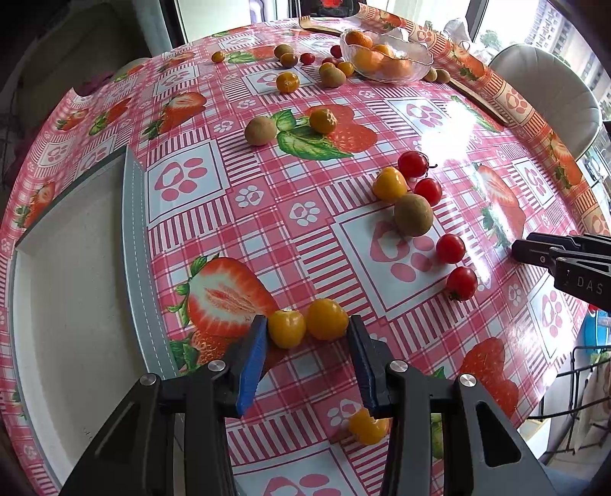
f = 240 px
nearer the camera? pixel [191, 100] or pixel [276, 377]
pixel [276, 377]
I want to know how far pixel [191, 100] is from pixel [333, 309].
0.273m
If I'm looking through this camera, how far away is pixel [157, 116]?
0.199m
distance from pixel [278, 202] to pixel [276, 377]?
0.109m
Pixel [333, 309] vs pixel [381, 113], which is nearer the lens?
pixel [333, 309]
Judging from the image, how far is pixel [381, 113] from pixel [201, 152]?
0.173m
what depth is pixel [201, 152] at
0.172m
How far is pixel [278, 202] from me, looking through this camera?
0.153m
